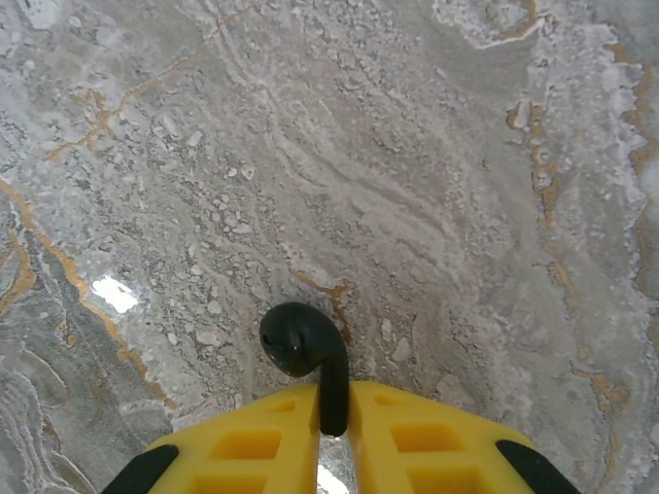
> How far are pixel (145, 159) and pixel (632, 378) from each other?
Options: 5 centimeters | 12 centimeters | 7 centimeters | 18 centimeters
12 centimeters
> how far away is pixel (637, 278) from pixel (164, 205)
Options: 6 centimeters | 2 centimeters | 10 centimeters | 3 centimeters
10 centimeters
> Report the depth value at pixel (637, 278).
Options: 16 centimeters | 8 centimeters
8 centimeters
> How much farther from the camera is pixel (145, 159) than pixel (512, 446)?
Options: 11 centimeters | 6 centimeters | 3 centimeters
3 centimeters
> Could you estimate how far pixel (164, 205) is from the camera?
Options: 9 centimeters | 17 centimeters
9 centimeters
